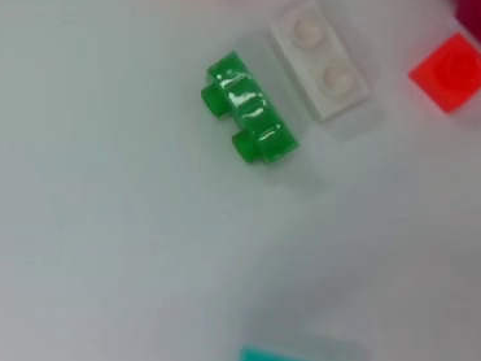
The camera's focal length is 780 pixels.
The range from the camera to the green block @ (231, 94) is 217 mm.
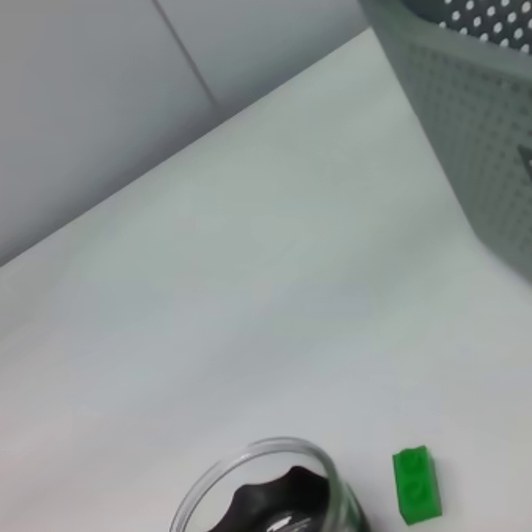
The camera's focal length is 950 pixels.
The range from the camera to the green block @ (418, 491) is 396 mm.
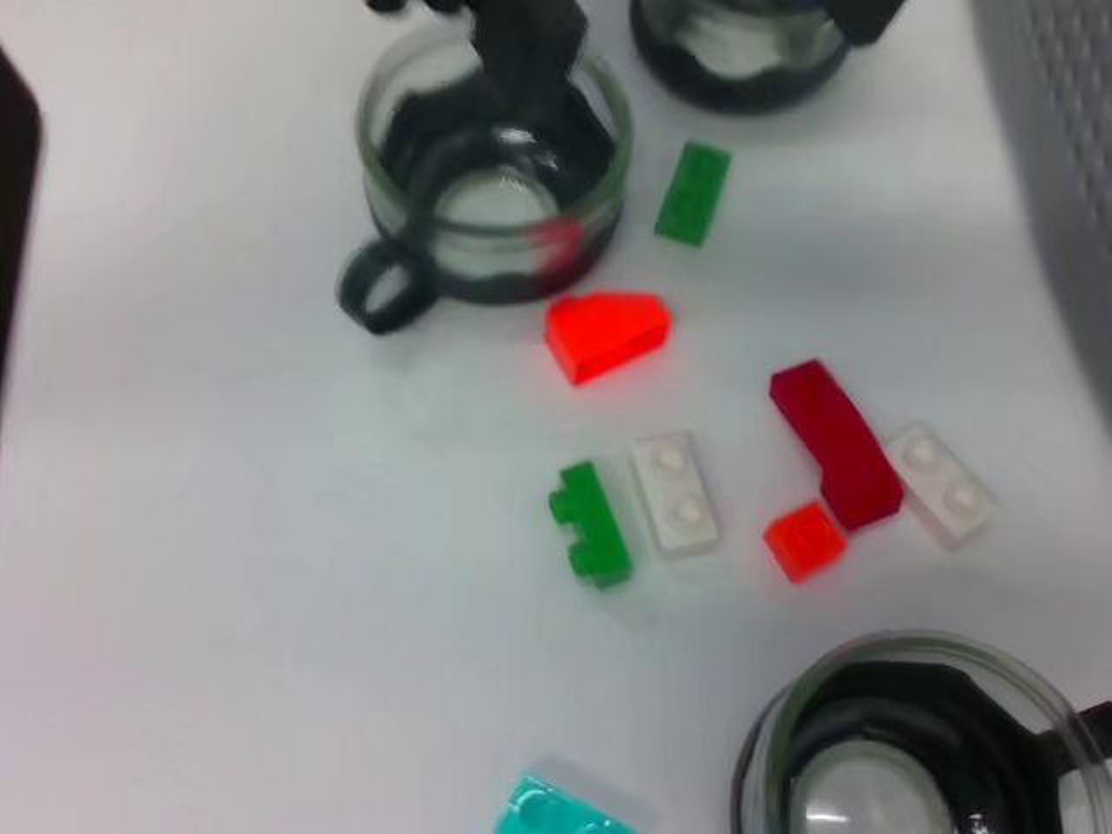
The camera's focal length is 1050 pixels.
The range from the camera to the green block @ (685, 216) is 326 mm.
